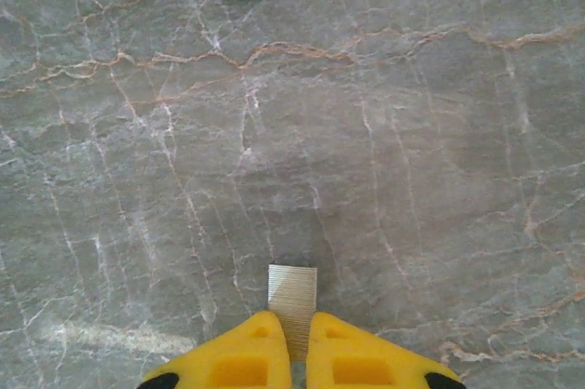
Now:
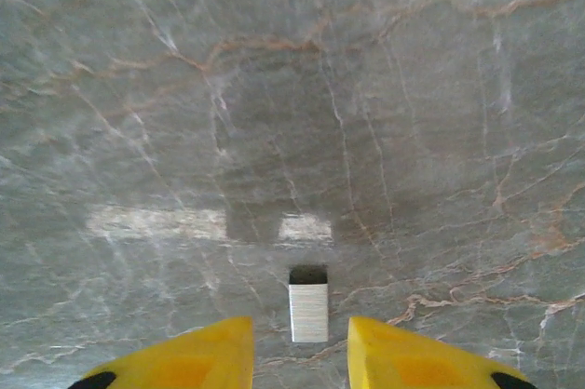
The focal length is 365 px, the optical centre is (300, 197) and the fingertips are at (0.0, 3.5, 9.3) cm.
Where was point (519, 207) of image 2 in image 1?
[551, 236]
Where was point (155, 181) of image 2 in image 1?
[168, 177]
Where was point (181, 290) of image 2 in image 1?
[168, 320]
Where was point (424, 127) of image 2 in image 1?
[449, 141]
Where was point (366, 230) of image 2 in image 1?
[392, 252]
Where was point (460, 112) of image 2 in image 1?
[483, 130]
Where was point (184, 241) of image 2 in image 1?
[186, 252]
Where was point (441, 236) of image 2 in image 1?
[473, 266]
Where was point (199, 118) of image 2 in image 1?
[229, 114]
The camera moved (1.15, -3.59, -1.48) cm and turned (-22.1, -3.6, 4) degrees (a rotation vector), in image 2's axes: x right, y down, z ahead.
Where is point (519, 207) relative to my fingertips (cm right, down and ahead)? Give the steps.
Same point in image 1: (551, 236)
Lens distortion: small
With the camera's turn undone = (551, 236) rotated by (22.1, 3.6, -4) degrees = (596, 70)
Shift in y = 70 − 207 = -137 px
Pixels from centre = 70 − 197 = -127 px
Depth = (focal length × move down − pixels from centre × move ahead) ÷ shift = (365 × (-3.59) − (-127) × (-1.48)) ÷ (-137) = (-1310.35 − 187.96) ÷ (-137) = -1498.31 ÷ (-137) = 10.9 cm
Right of the camera = (x − centre x) × depth ÷ focal length = (519 − 300) × 10.9 ÷ 365 = 6.5 cm
Down from the camera = (y − centre y) × depth ÷ focal length = (207 − 197) × 10.9 ÷ 365 = 0.3 cm
Offset = (right, down, depth) − fingertips = (6.5, 0.3, 10.9) − (0.0, 3.5, 9.3) = (6.5, -3.2, 1.6) cm
Would closing now pinch that exact spot? no
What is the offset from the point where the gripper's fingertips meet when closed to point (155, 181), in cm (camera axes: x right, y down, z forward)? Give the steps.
Same point in image 1: (168, 177)
Lens distortion: small
With the camera's turn undone = (168, 177) rotated by (22.1, 3.6, -4) degrees = (176, 37)
Shift in y = 37 − 181 = -144 px
Pixels from centre = 37 − 197 = -160 px
Depth = (focal length × move down − pixels from centre × move ahead) ÷ shift = (365 × (-3.59) − (-160) × (-1.48)) ÷ (-144) = (-1310.35 − 236.8) ÷ (-144) = -1547.15 ÷ (-144) = 10.7 cm
Right of the camera = (x − centre x) × depth ÷ focal length = (155 − 300) × 10.7 ÷ 365 = -4.3 cm
Down from the camera = (y − centre y) × depth ÷ focal length = (181 − 197) × 10.7 ÷ 365 = -0.5 cm
Offset = (right, down, depth) − fingertips = (-4.3, -0.5, 10.7) − (0.0, 3.5, 9.3) = (-4.3, -4.0, 1.4) cm
Would closing now pinch that exact spot? no
